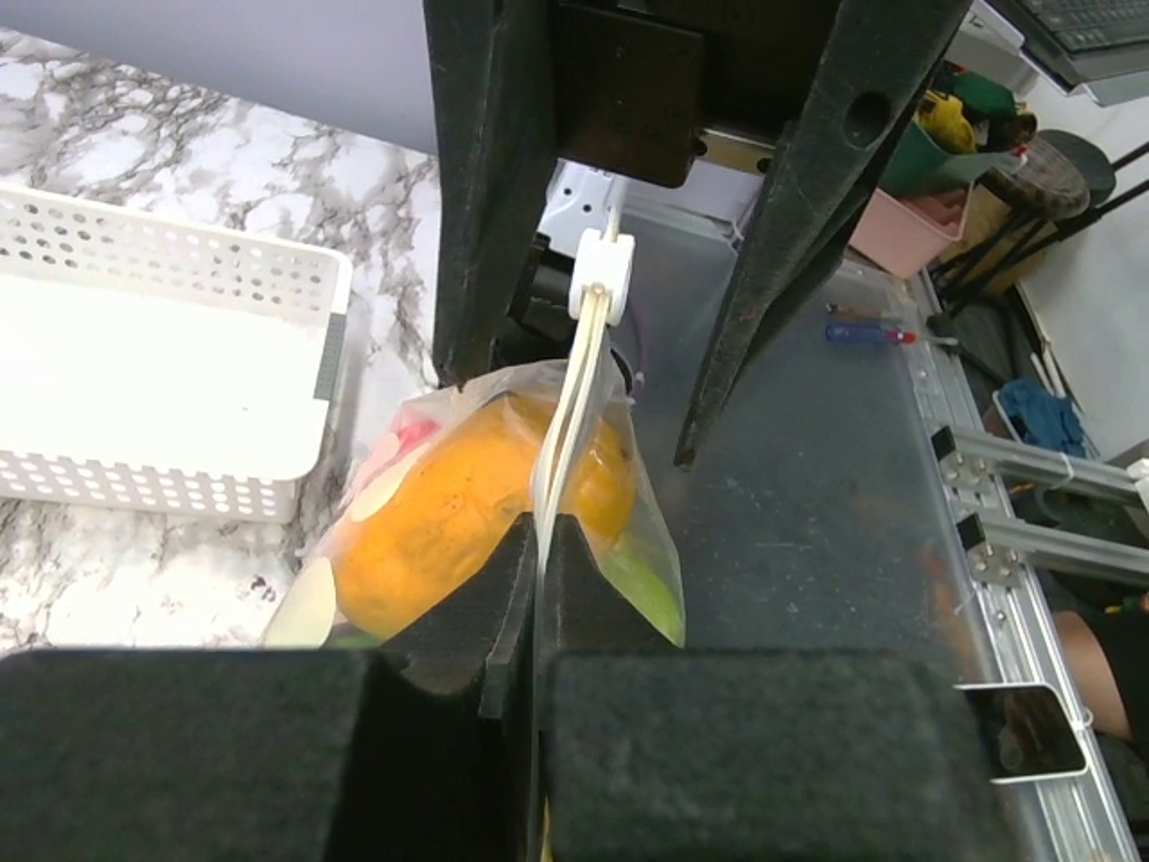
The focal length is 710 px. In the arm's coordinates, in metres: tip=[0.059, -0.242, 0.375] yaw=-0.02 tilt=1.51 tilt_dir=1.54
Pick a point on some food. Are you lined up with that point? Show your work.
Food: at (453, 507)
Where the gripper would land if it went straight down: (548, 528)
Offset right in the picture ≈ -0.018 m
Offset up in the picture ≈ 0.016 m
Picture right, in the arm's axes = (cos(yaw), sin(yaw)) = (cos(-0.02), sin(-0.02)) = (1.000, -0.020)
Picture up, in the arm's axes = (-sin(yaw), cos(yaw)) = (0.020, 1.000)
Move = offset right · picture right + offset up · picture up = -0.018 · (1.000, -0.020) + 0.016 · (0.020, 1.000) = (-0.018, 0.016) m
Goal = tip + move = (0.059, -0.242) + (-0.018, 0.016) = (0.041, -0.226) m
Distance to move = √((-0.018)² + 0.016²) = 0.024 m
Lined up (within 0.02 m)? 0.024 ≥ 0.02, so no
